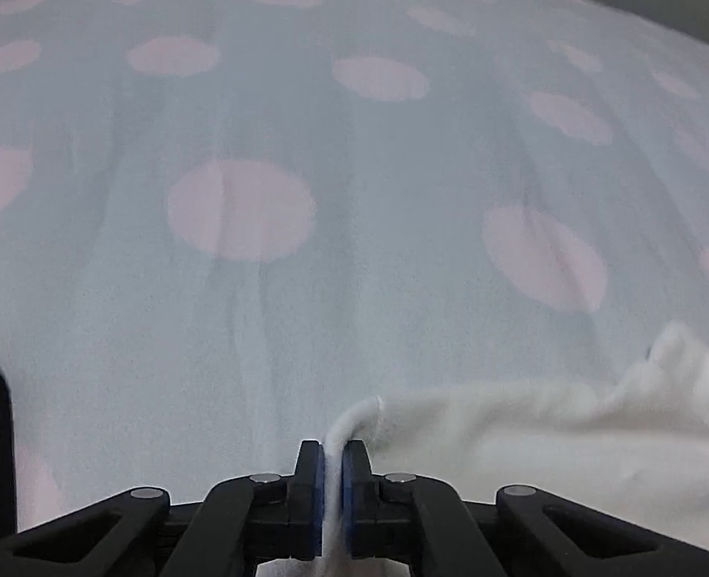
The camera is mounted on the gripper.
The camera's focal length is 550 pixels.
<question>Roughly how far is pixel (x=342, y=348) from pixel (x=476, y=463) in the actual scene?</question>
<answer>Estimated: 0.067 m.</answer>
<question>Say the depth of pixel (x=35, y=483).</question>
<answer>0.147 m from the camera.</answer>
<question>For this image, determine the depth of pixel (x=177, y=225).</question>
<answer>Depth: 0.235 m.</answer>
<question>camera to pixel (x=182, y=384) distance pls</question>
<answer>Roughly 0.182 m.</answer>
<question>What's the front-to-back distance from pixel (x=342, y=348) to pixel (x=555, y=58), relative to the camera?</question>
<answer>0.278 m more distance.</answer>
